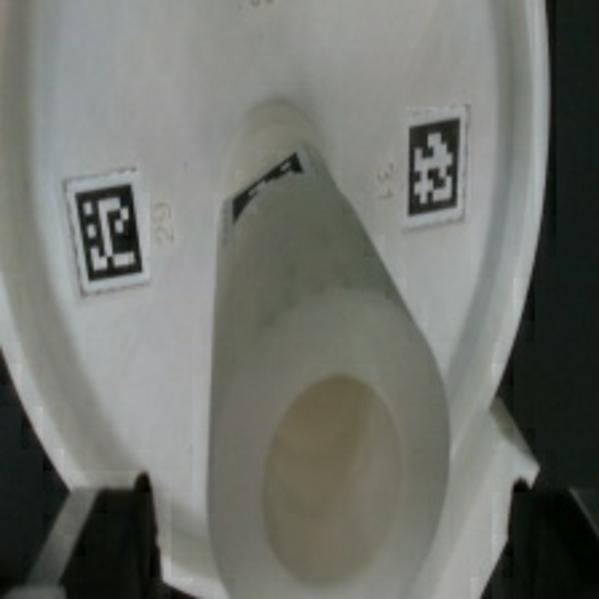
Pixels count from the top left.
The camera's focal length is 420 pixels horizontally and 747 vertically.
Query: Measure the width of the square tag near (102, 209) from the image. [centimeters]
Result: roughly 2.4 centimeters
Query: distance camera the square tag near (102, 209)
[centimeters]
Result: It's about 15.8 centimeters away.
